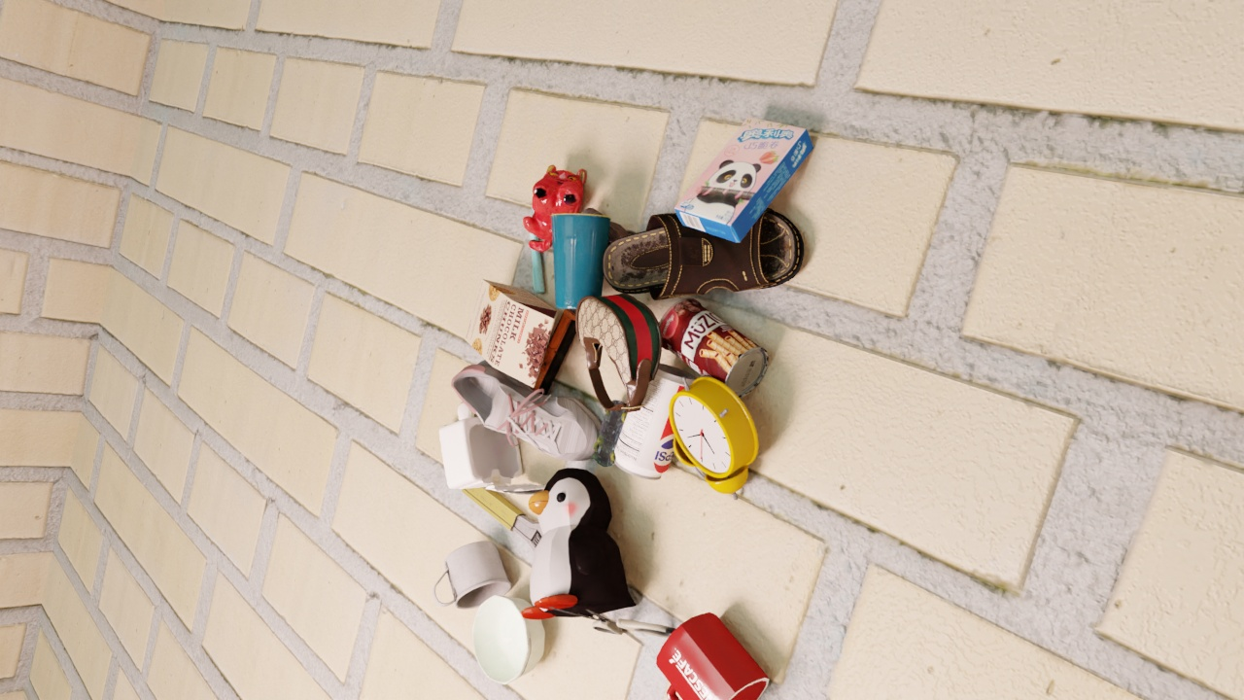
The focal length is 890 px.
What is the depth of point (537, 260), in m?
1.310
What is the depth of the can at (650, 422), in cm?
109.6
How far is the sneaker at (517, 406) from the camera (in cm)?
121.4
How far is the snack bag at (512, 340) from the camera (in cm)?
123.9
